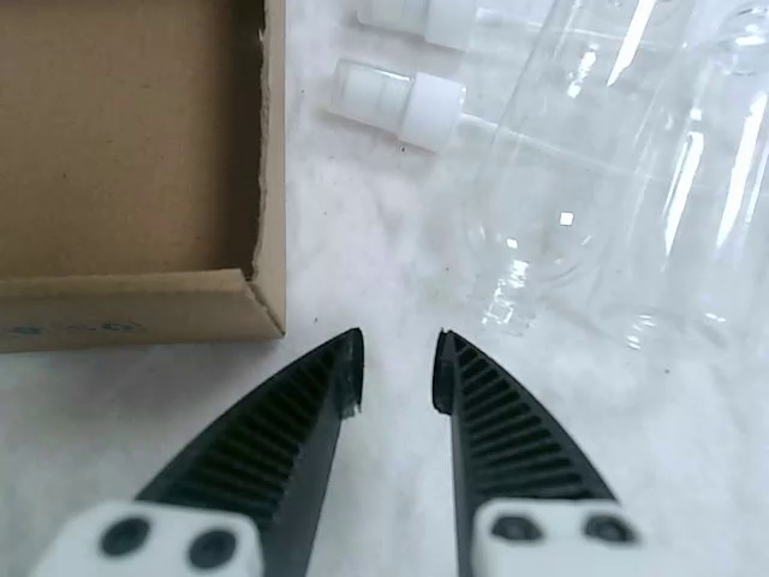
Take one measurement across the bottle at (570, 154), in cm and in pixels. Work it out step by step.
Real size ~ 4.6 cm
Edges: (500, 124), (621, 177)
Apparent size = sqrt((621 - 500)**2 + (177 - 124)**2) = 132 px
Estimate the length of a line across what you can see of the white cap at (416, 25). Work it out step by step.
Real size ~ 4.0 cm
Edges: (367, 25), (474, 25)
Apparent size = 474 - 367 = 107 px
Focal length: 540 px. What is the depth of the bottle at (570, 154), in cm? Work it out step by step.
Distance = focal length * real size / apparent size = 540 * 4.6 / 132 = 18.8 cm
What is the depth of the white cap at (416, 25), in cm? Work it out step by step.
Distance = focal length * real size / apparent size = 540 * 4.0 / 107 = 20.2 cm
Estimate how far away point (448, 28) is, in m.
0.188
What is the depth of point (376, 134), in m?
0.190
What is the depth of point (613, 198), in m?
0.186
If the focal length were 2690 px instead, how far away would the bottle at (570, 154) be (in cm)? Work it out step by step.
Distance = focal length * real size / apparent size = 2690 * 4.6 / 132 = 93.7 cm
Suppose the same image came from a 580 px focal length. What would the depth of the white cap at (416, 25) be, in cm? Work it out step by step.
Distance = focal length * real size / apparent size = 580 * 4.0 / 107 = 21.7 cm
